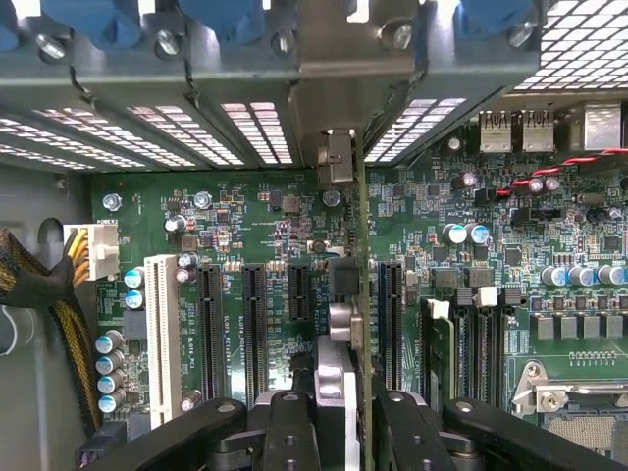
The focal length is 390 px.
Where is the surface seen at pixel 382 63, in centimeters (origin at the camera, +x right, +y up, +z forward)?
(1.2, 3.0, 6.6)

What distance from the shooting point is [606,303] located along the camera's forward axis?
177 millimetres

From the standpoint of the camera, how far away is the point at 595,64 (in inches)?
4.57

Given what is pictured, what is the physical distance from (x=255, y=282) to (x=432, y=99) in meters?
0.117

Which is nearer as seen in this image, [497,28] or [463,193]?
[497,28]

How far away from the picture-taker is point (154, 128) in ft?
0.329

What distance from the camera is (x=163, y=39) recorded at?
0.213 feet

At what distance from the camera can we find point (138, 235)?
17.9 cm

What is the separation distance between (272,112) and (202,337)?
0.121 m

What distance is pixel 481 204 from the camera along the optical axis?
0.572ft

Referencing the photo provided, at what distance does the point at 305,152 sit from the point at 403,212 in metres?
0.063

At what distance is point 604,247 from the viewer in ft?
0.582

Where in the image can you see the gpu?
(362,255)

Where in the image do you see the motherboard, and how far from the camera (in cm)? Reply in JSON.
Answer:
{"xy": [255, 215], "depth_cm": 17.8}

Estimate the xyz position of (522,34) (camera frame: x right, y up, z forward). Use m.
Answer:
(0.036, 0.035, 0.065)

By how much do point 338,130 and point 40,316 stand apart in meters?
0.138

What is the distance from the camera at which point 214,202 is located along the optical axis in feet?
0.584

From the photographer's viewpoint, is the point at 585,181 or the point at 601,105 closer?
the point at 601,105

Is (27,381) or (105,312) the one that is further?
(105,312)
